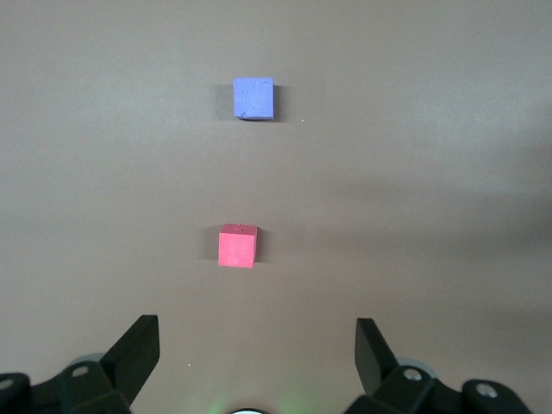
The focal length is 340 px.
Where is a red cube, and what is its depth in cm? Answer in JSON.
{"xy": [237, 247], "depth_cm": 57.2}
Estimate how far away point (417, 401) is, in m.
0.093
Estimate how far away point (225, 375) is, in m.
0.685
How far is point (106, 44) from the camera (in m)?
0.561
